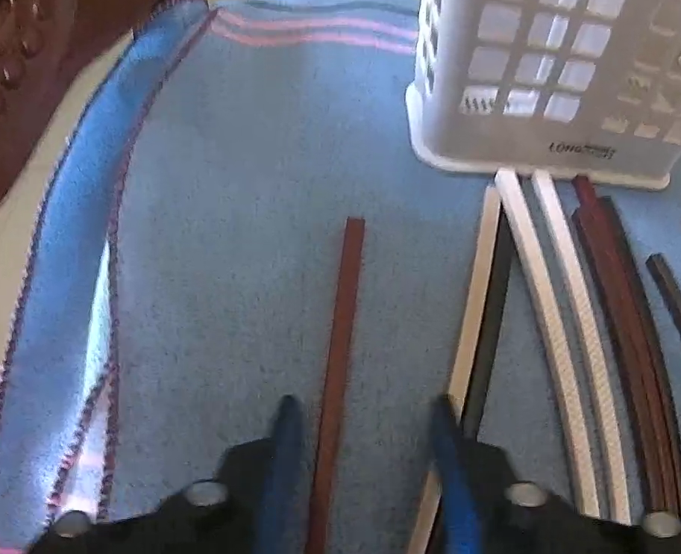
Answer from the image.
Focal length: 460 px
**Question:** Find the distance between the blue cloth at [250, 203] and the lone red-brown chopstick at [339, 352]. Use a full sentence.
**Answer:** In the real scene, the blue cloth at [250, 203] and the lone red-brown chopstick at [339, 352] are separated by 6.7 centimeters, point to point.

**Question:** What's the distance from my viewpoint to the blue cloth at [250, 203]? Use a full sentence.
**Answer:** The distance between the camera and the blue cloth at [250, 203] comes out to 16.7 centimeters.

**Question:** How far does the camera sit from the lone red-brown chopstick at [339, 352]? Use a full sentence.
**Answer:** From where the picture was taken, the lone red-brown chopstick at [339, 352] is about 14.1 centimeters away.

**Question:** Does the gap between the lens and the white slotted utensil basket at [576, 9] exceed 20 centimeters?
**Answer:** No.

**Question:** the depth at the surface at [362, 42]? Tell me briefly.
**Answer:** The surface at [362, 42] sits 22.3 centimeters from the camera.

**Question:** Which of these two is further from the camera: the surface at [312, 422], the surface at [215, 96]? Use a full sentence.
**Answer:** In terms of distance to the camera, between the surface at [312, 422] and the surface at [215, 96] the larger belongs to the surface at [215, 96].

**Question:** What distance separates the surface at [434, 134] from the camera? Tell me briefly.
**Answer:** The surface at [434, 134] is at a depth of 17.9 centimeters.

**Question:** Calculate the distance from the surface at [362, 42] to the white slotted utensil basket at [576, 9]. Use a full sentence.
**Answer:** The distance separating the surface at [362, 42] and the white slotted utensil basket at [576, 9] is roughly 13.1 centimeters.

